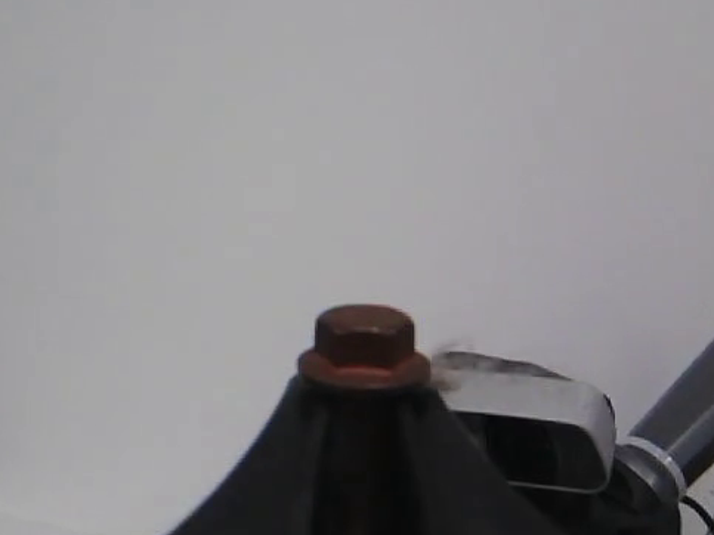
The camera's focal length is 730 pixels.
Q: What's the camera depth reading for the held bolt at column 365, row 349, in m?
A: 0.106m
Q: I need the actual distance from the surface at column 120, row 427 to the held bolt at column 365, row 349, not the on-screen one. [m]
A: 0.665m
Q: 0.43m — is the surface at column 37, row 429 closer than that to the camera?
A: nope
